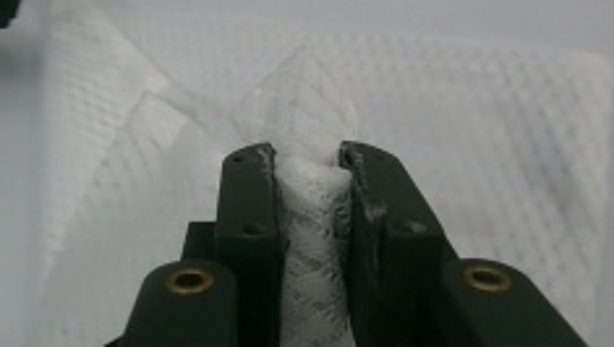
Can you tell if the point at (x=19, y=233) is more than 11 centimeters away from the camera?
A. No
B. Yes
B. Yes

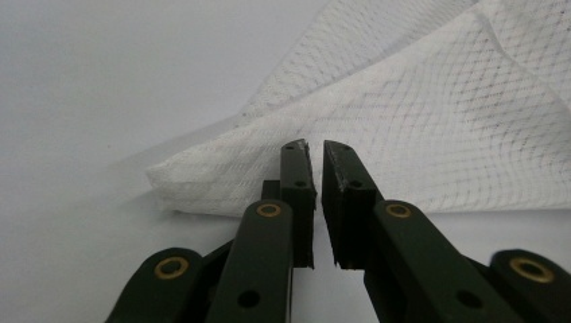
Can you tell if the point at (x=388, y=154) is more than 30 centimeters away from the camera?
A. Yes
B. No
B. No

